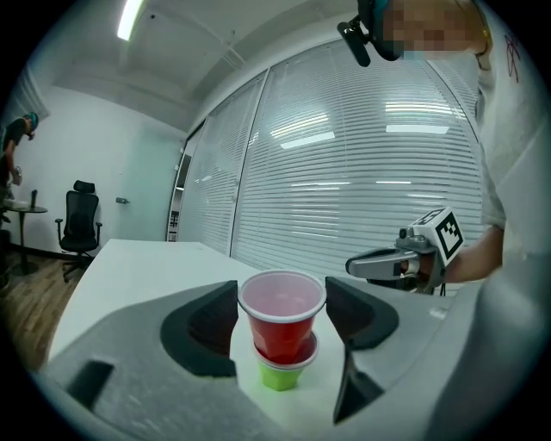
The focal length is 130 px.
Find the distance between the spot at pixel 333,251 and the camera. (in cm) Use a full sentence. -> The z-distance from the camera to the spot at pixel 333,251 is 44.3 cm.
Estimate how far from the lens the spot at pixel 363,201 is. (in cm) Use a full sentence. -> From the lens, the spot at pixel 363,201 is about 40.6 cm away.
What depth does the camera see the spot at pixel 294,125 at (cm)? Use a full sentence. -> Relative to the camera, the spot at pixel 294,125 sits at a depth of 59.6 cm.
